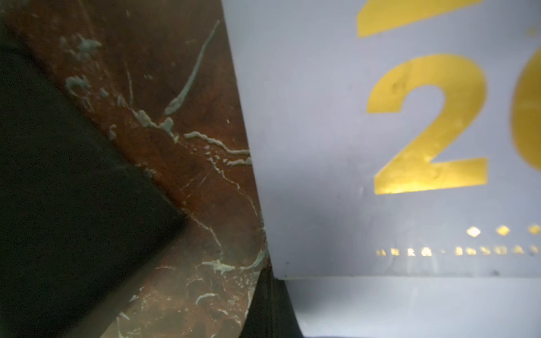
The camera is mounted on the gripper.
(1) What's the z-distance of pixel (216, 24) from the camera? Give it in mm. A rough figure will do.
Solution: 78
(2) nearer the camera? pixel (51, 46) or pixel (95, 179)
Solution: pixel (95, 179)
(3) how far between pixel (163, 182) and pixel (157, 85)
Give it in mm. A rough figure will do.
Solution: 46
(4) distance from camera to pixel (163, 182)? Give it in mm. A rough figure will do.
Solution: 102
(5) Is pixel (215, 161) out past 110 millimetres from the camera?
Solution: Nope.
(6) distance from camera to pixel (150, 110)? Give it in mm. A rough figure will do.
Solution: 94
